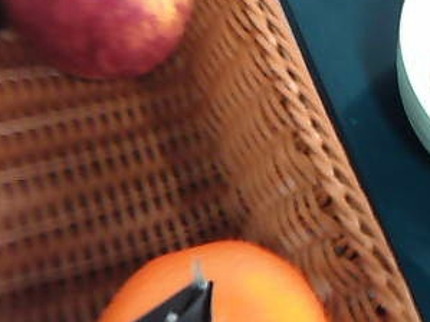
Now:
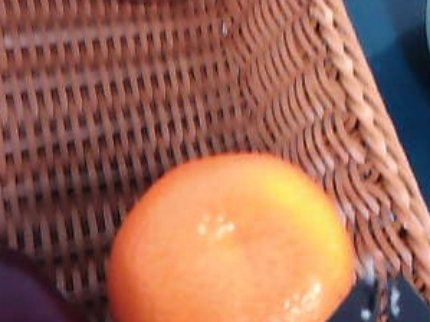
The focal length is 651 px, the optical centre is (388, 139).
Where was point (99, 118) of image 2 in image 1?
[70, 205]
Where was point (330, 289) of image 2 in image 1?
out of view
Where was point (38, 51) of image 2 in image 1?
[4, 140]
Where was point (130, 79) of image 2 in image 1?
[98, 161]
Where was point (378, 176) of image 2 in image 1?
[353, 253]
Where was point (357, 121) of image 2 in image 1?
[329, 197]
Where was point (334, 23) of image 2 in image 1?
[300, 96]
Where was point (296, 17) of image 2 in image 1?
[263, 90]
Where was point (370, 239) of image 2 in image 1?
[349, 317]
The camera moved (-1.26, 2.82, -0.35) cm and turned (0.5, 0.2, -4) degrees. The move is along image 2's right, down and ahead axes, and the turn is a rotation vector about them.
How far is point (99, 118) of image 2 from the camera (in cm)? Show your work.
Same point in image 1: (70, 205)
Lens distortion: small
With the camera's turn undone = (70, 205) rotated by (-0.5, -0.2, 4) degrees = (63, 188)
Disparity in y = 188 − 118 = 70 px
Pixels from centre = 188 − 139 = 49 px
Depth = (focal length × move down − pixels from centre × move ahead) / disparity = (651 × 2.82 − 49 × (-0.35)) / 70 = (1835.82 − (-17.15)) / 70 = 1852.97 / 70 = 26.5 cm
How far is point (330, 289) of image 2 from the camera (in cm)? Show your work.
Same point in image 1: out of view, so can't triangulate
Depth ≈ 20.3 cm
